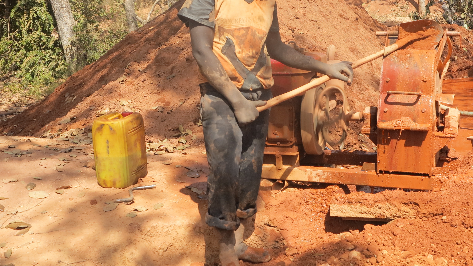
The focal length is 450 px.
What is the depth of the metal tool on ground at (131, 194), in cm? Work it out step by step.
Edges: (114, 201), (156, 185)
Actual span ≈ 36.4 cm
Apparent span = √((156 - 114)² + (201 - 185)²) = 45 px
Depth = focal length · actual span / apparent span = 450 · 36.4 / 45 = 364.0 cm
